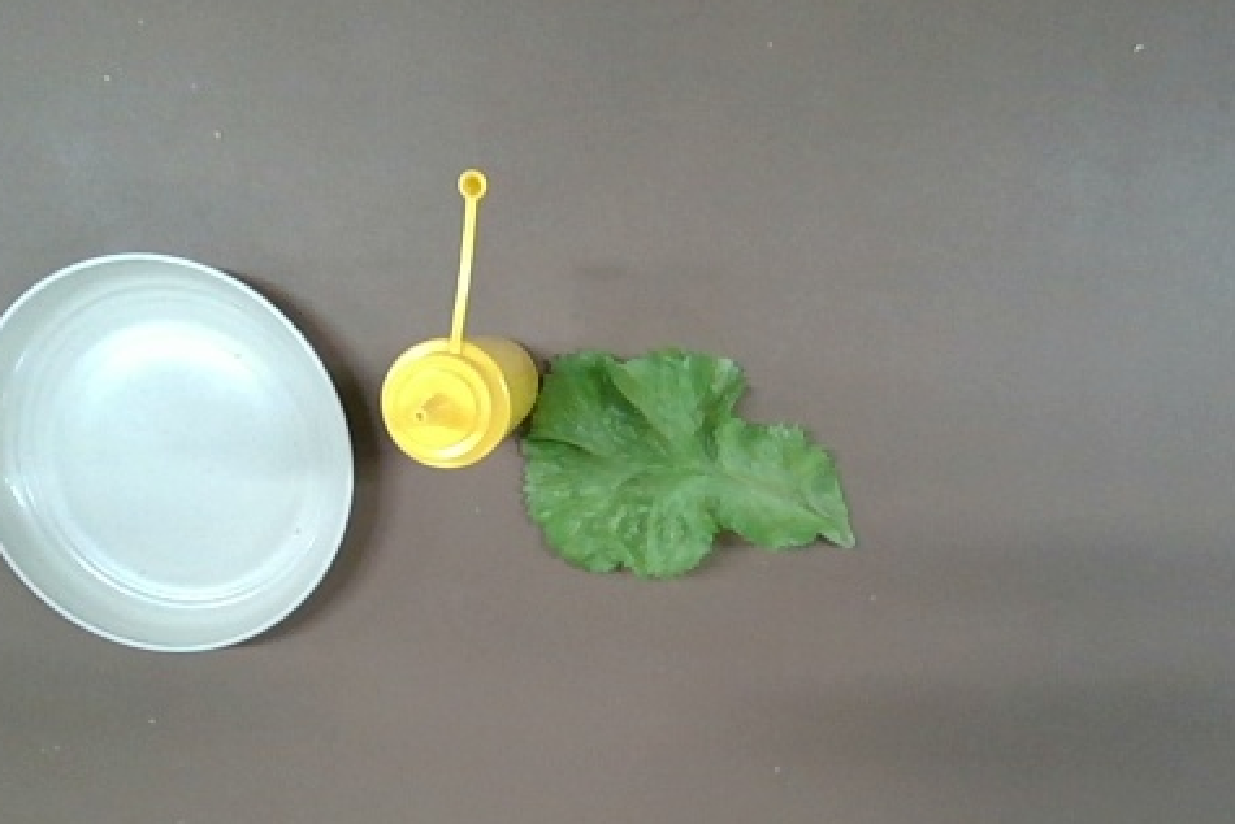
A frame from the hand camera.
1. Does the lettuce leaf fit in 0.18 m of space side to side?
yes
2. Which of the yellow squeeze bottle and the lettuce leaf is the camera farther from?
the lettuce leaf
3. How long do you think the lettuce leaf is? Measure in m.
0.152 m
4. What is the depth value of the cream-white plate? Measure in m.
0.512 m
